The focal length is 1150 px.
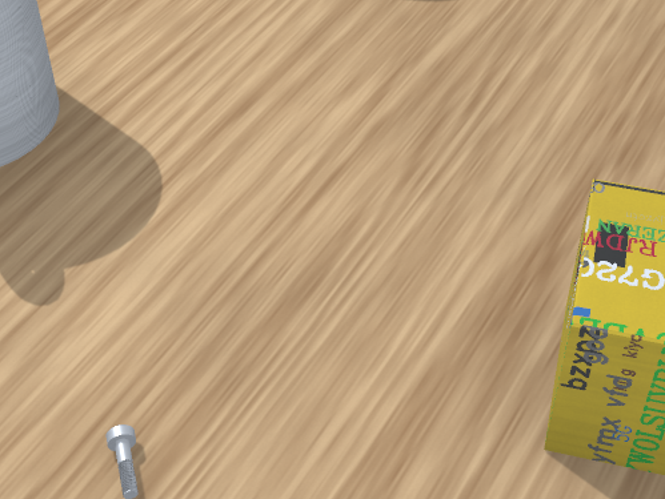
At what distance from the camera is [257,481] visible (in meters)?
0.39

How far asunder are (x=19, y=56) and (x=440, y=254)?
0.19 meters

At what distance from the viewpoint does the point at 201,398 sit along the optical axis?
0.41 meters

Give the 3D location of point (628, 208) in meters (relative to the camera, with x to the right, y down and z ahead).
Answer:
(0.097, -0.014, 0.377)

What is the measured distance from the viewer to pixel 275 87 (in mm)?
526

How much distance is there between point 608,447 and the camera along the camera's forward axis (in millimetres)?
383

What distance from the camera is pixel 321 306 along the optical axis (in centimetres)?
43.7

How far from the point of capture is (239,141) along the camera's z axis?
501 millimetres

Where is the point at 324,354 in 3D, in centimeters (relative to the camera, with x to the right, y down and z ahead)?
(-0.3, 3.8, 42.2)

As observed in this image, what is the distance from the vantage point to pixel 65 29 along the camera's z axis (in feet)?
1.83

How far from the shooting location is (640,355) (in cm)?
34.6
